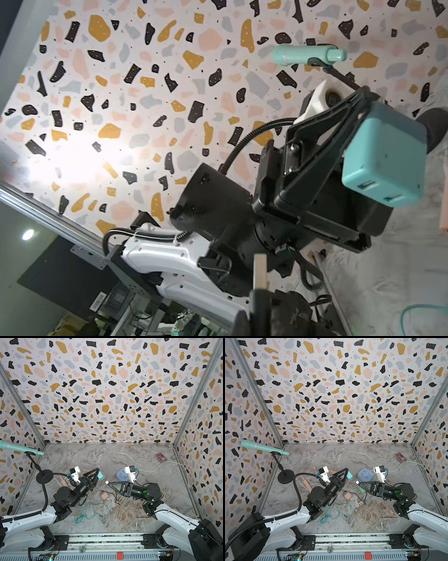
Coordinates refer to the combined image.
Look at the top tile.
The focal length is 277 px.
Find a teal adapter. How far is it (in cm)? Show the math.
Pixel: (384, 160)
Endpoints: (368, 197), (414, 120)
Size in the image = √((414 − 368)² + (197 − 120)²) = 90 px
Physical size ≈ 4.8 cm
Depth = focal length × physical size / size in the image = 277 × 4.8 / 90 = 14.8 cm
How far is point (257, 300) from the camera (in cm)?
8.9
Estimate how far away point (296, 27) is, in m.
0.708
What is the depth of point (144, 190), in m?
0.772
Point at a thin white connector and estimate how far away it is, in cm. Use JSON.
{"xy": [259, 269], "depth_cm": 10.2}
